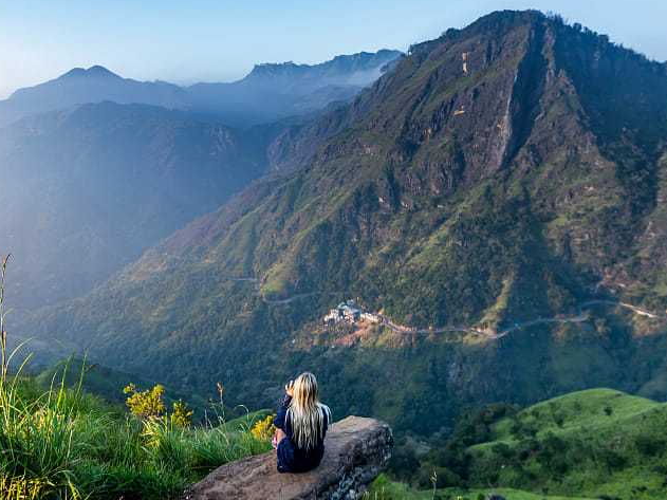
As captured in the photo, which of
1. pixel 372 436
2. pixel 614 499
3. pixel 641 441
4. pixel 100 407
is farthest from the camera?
pixel 641 441

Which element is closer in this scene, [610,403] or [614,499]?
[614,499]

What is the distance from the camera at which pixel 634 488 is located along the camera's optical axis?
45.8 meters

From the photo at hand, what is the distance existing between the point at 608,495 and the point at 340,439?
48.9m

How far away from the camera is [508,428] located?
7330 cm

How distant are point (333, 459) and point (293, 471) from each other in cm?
60

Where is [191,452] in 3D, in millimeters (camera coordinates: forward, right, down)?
(6356, -1925, 2713)

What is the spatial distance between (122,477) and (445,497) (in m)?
31.4

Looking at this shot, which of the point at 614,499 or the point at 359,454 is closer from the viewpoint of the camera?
the point at 359,454

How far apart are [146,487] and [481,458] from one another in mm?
59997

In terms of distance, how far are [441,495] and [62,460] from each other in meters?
33.2

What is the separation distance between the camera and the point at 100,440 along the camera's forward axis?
5.94 metres

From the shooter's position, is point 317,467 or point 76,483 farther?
point 317,467

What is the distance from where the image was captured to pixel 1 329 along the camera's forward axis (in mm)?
4189

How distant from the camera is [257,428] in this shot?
396 inches

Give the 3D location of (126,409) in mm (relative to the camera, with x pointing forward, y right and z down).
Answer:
(10545, -4704, 3602)

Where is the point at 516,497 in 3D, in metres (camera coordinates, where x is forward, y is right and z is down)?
(38.33, 13.38, 18.62)

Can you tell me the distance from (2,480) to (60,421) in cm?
70

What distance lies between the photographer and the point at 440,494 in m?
33.2

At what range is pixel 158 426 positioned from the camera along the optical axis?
6518 millimetres

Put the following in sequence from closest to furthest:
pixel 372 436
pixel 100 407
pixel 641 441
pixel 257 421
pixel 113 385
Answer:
pixel 372 436, pixel 100 407, pixel 257 421, pixel 641 441, pixel 113 385

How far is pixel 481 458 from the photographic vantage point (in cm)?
5813

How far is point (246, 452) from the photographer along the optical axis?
7284mm
